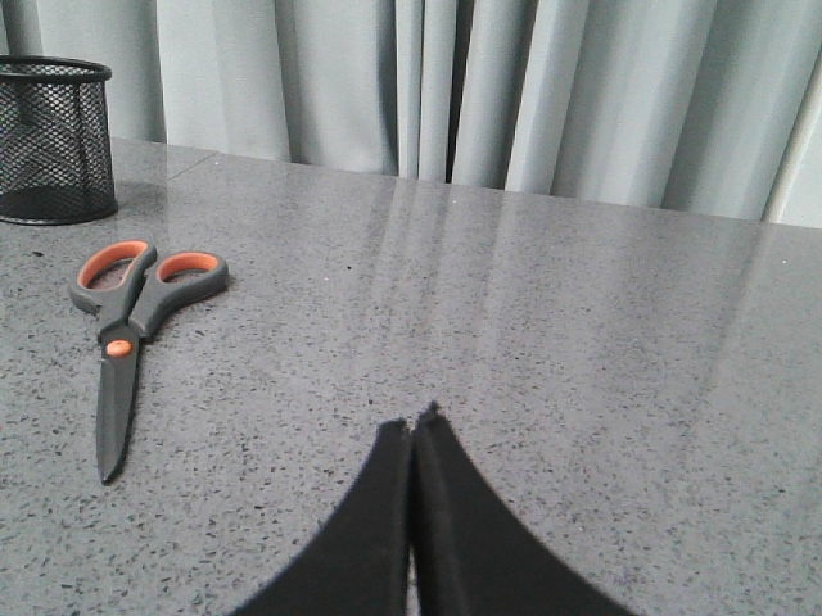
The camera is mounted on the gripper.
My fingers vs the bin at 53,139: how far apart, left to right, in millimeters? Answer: left by 231 millimeters
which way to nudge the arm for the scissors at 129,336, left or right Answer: left
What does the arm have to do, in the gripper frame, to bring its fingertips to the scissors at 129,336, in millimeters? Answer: left by 131 millimeters; down by 50 millimeters; forward by 171 millimeters
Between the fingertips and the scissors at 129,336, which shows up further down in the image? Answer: the fingertips
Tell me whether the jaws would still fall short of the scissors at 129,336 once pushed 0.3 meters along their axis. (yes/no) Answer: no
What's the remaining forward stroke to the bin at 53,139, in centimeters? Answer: 32.6 centimeters
